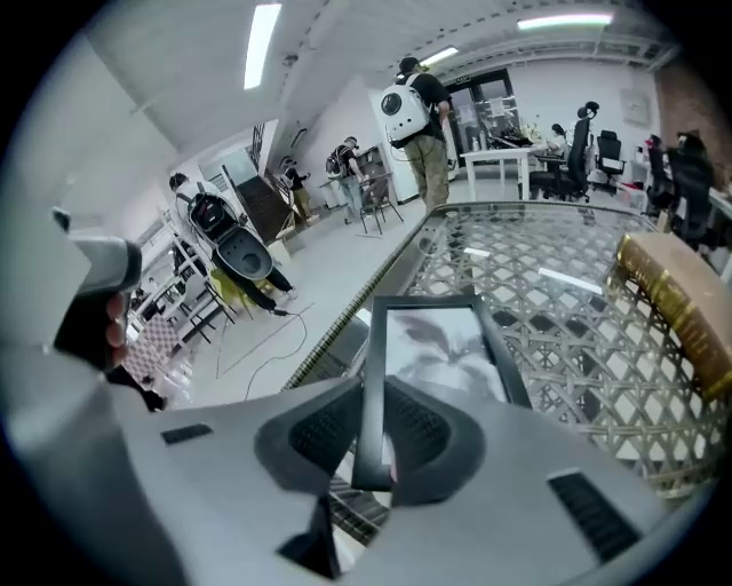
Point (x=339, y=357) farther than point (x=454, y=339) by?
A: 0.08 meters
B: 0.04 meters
A
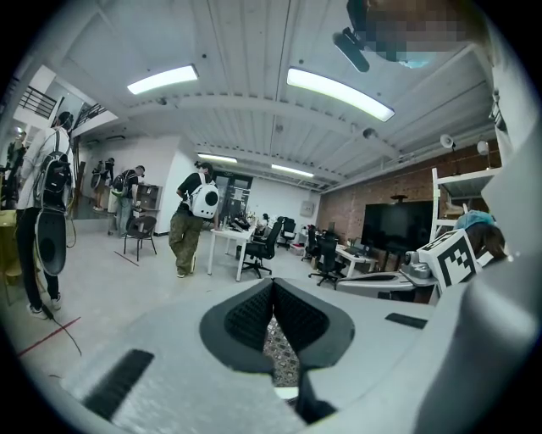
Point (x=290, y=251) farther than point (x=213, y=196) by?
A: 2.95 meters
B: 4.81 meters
A
